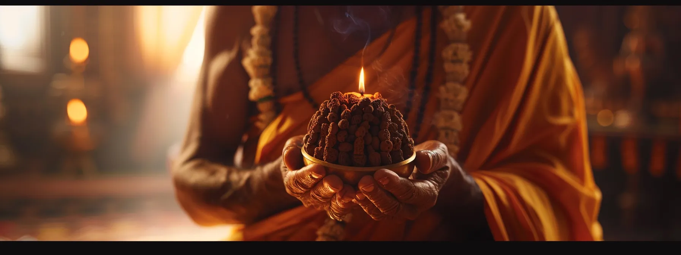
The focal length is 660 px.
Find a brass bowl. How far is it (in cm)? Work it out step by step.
Location: (361, 172)
Opposite edges: (305, 164), (412, 169)
Size in pixels = sqrt((412 - 305)^2 + (169 - 164)^2) = 107 px
Physical size ≈ 12.7 cm
Distance = focal length * physical size / size in pixels = 660 * 12.7 / 107 = 78.3 cm
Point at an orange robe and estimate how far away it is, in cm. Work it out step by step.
Location: (492, 134)
Opposite edges: (258, 150), (585, 120)
Size in pixels = sqrt((585 - 258)^2 + (150 - 120)^2) = 328 px
Physical size ≈ 50.8 cm
Distance = focal length * physical size / size in pixels = 660 * 50.8 / 328 = 102.2 cm
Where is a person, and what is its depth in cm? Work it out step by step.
Location: (445, 189)
Opposite edges: (189, 125), (584, 132)
Size in pixels = sqrt((584 - 189)^2 + (132 - 125)^2) = 395 px
Physical size ≈ 61.1 cm
Distance = focal length * physical size / size in pixels = 660 * 61.1 / 395 = 102.1 cm
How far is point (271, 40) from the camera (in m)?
1.043
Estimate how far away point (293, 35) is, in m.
1.042
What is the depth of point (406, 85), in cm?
99.4
